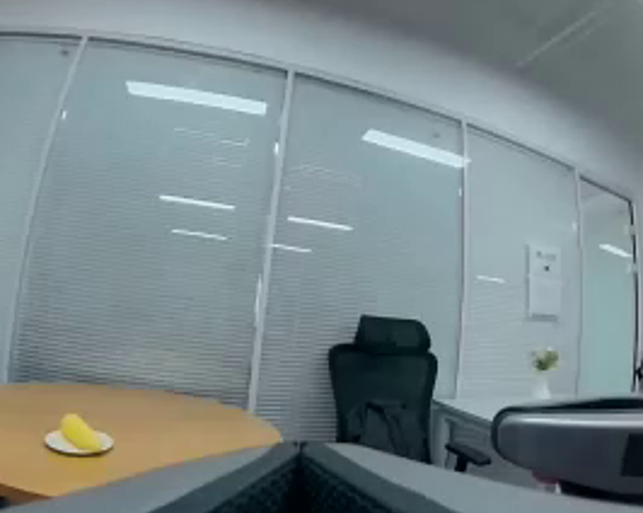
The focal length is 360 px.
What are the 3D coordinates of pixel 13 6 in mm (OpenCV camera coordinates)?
(-1685, -1419, 1408)

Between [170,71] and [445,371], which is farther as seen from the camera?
[445,371]

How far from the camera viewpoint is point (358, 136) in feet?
6.198

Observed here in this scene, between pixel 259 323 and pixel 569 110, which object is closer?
pixel 259 323

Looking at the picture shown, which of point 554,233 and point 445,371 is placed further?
point 554,233

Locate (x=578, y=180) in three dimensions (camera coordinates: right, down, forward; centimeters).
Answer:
(194.9, -58.3, 244.7)

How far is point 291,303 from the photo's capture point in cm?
163.9

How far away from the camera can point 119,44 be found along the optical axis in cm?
157.3

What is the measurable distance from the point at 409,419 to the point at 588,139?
276.1 cm

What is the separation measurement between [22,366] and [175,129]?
127.3 cm

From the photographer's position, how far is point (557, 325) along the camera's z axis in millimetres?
2166

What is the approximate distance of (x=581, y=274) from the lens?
2315mm

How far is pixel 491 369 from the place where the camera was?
1943 mm

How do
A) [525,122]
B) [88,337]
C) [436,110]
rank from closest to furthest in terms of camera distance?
[88,337] → [436,110] → [525,122]

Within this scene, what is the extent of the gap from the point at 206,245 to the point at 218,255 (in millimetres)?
69

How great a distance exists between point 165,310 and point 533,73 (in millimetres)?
3057

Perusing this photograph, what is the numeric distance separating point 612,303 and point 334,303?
7.746 ft

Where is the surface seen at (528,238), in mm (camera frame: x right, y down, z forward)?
(1319, -121, 2175)

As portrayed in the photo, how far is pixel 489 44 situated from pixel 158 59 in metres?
2.288

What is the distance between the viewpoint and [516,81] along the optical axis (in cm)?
242.4

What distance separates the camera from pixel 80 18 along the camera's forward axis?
5.008ft

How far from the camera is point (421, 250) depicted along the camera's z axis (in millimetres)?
1899

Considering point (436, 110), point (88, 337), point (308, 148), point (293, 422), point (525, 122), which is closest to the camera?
point (88, 337)
